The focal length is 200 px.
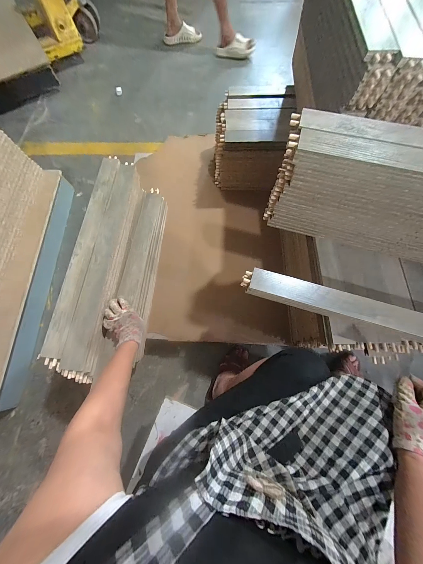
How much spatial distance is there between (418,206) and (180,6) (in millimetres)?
1980

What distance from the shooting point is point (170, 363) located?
855 millimetres

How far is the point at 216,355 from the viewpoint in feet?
2.82

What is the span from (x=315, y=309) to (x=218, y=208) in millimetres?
618

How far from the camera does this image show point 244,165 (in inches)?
32.63

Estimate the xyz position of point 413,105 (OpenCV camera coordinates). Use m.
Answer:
(0.425, -0.373, 0.424)

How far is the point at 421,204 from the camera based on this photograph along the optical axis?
1.279 ft

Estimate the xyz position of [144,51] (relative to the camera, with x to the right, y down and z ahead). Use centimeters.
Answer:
(-46.0, -158.4, 137.9)

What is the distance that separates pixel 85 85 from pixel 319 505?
2.16m

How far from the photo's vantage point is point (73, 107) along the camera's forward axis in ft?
4.11

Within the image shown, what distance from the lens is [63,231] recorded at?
101.3cm

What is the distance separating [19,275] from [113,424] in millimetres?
821

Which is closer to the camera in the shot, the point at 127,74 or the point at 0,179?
the point at 0,179

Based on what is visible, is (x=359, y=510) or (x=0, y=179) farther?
(x=0, y=179)

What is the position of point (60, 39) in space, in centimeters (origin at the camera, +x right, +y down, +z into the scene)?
(-92.9, -149.1, 123.5)

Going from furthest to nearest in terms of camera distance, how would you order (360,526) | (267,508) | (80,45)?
(80,45), (360,526), (267,508)

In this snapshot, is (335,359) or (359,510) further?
(335,359)

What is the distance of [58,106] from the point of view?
1246 mm

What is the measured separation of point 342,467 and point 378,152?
55.3 centimetres

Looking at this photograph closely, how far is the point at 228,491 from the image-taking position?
0.24 m

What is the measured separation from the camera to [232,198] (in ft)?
2.92

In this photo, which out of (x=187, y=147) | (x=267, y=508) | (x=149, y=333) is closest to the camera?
(x=267, y=508)

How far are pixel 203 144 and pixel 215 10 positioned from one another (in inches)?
40.58
